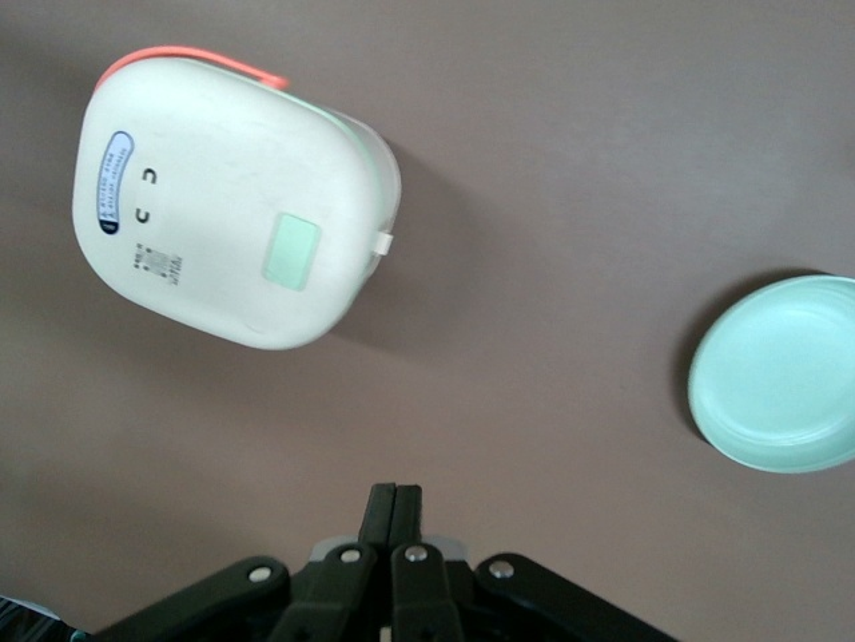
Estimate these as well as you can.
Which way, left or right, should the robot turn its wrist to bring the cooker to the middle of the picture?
left
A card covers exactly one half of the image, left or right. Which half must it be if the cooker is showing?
right
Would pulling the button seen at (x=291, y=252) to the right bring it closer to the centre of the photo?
yes
